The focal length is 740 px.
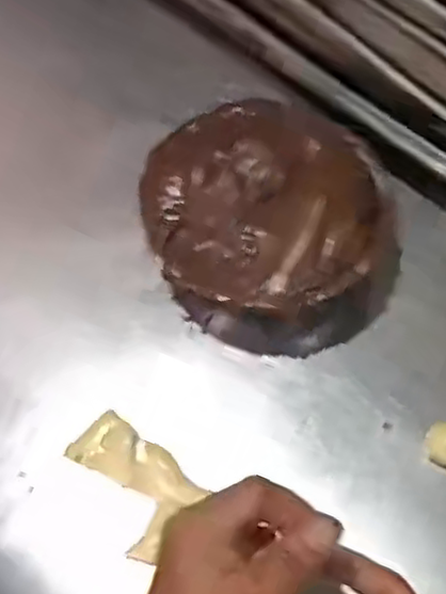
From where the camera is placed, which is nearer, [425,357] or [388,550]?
[388,550]

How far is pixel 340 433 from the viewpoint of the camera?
0.524 m

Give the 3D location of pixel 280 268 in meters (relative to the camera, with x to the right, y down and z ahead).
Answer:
(0.040, -0.020, 0.514)

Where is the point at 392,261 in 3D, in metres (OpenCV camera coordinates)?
(0.130, -0.027, 0.563)

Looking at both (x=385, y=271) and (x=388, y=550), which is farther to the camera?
(x=385, y=271)

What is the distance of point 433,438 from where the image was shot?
20.01 inches

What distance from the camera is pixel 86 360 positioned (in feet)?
1.800

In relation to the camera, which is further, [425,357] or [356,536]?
[425,357]

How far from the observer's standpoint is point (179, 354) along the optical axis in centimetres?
55.6

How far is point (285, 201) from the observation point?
20.80 inches

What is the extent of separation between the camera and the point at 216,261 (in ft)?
1.705

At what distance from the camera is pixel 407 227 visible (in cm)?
56.5

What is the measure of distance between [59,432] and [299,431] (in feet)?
0.562

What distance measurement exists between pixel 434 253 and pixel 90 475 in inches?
12.03

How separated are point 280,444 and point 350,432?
0.171 feet

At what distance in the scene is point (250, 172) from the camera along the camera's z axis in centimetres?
53.8

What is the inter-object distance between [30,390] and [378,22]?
1.204ft

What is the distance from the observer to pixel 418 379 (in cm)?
55.0

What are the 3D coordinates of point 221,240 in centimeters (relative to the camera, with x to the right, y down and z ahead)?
(-0.1, -3.9, 52.6)

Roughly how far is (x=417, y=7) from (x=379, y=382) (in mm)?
261

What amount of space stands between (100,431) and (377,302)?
8.98 inches
